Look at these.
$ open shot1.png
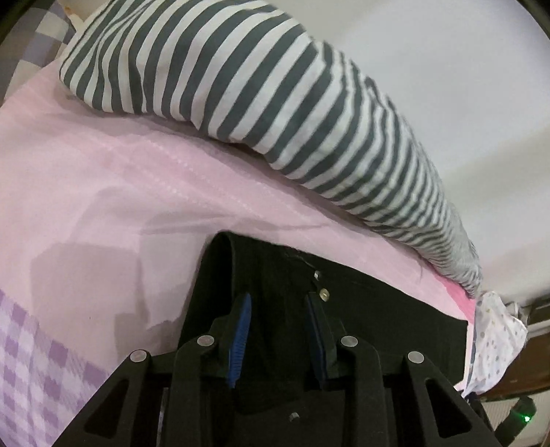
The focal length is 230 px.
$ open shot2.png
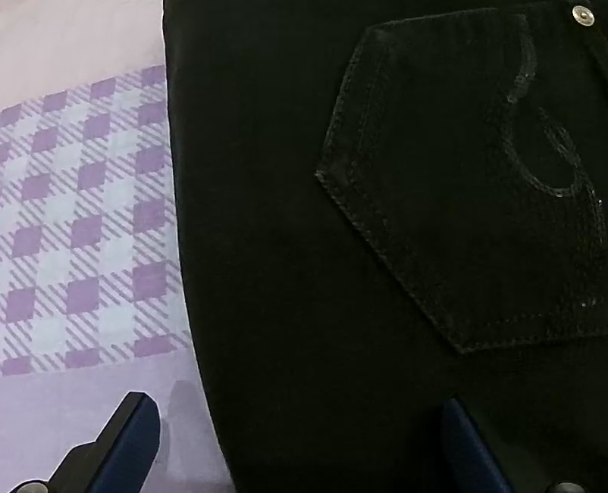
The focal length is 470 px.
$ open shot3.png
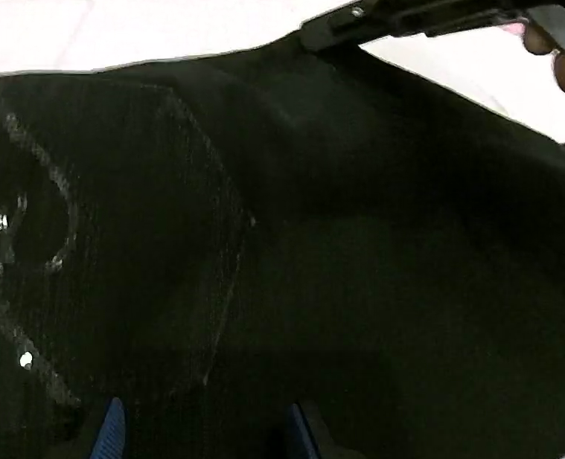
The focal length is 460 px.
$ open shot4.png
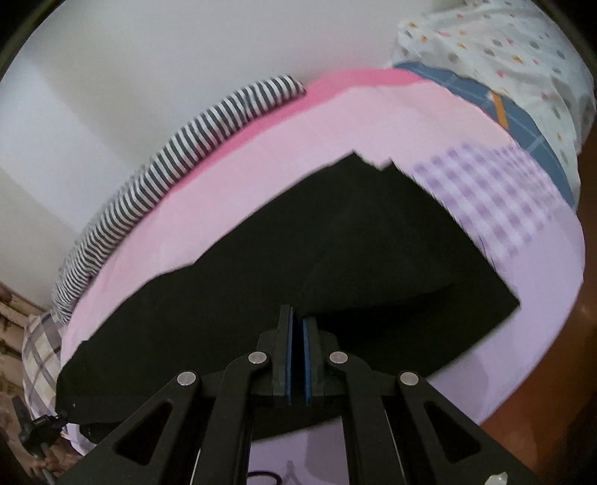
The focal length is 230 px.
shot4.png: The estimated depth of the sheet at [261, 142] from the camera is 14.2 in.
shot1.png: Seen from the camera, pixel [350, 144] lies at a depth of 5.7 in.
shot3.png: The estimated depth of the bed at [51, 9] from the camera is 10.1 in.
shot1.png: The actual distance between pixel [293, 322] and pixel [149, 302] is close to 3.8 in.
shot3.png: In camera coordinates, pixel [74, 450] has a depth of 3.2 in.
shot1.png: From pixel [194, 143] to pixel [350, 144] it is 4.4 in.
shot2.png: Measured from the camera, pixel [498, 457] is 3.1 in away.
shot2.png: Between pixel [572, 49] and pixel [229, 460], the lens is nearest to pixel [229, 460].
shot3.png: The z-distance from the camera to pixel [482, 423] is 5.5 in.
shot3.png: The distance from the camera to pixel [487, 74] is 14.3 in.
